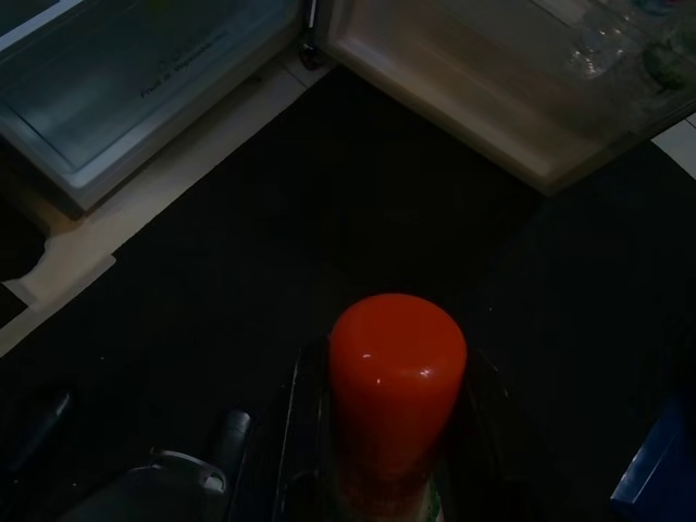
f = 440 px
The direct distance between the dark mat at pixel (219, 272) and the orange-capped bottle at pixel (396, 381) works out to 22.7 inches.
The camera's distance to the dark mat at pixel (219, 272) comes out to 24.2 inches.
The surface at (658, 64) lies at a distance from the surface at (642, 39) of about 0.8 inches.
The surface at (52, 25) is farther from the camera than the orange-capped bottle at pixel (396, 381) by 11.7 inches.
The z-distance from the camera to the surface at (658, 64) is 12.2 inches.
